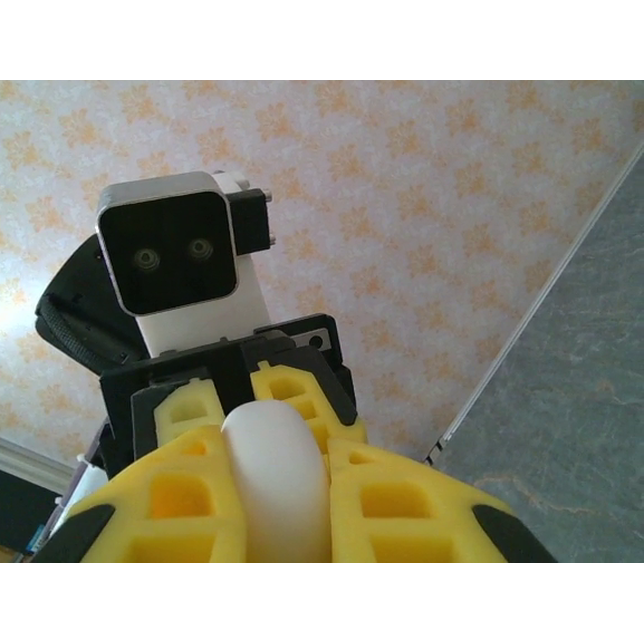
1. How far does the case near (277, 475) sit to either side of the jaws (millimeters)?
left by 3
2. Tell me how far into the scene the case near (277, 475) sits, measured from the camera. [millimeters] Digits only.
72
